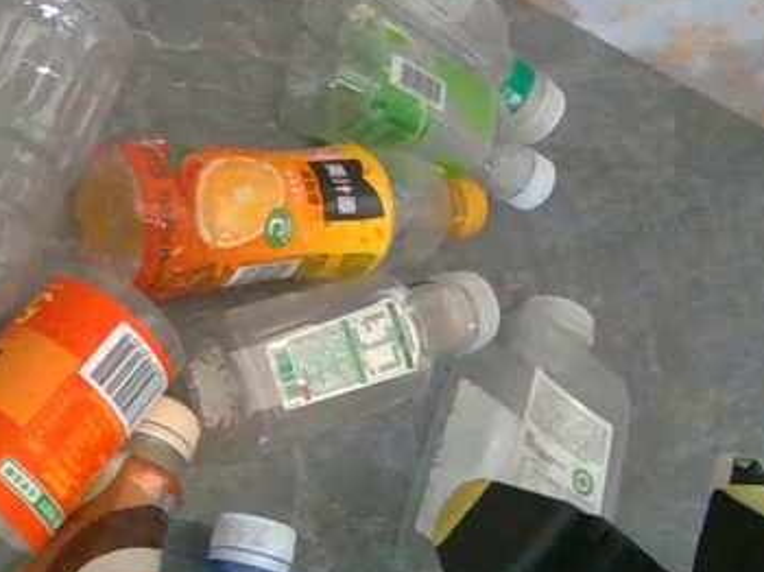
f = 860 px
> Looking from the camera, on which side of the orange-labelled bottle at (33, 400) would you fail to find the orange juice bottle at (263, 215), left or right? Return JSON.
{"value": "left"}
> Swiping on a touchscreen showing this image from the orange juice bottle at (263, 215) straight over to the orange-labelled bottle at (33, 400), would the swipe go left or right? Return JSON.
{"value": "left"}
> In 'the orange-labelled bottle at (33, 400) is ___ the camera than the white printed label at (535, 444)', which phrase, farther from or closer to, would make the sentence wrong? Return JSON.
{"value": "farther from"}
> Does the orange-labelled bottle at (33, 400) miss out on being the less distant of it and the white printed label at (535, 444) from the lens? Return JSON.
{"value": "no"}
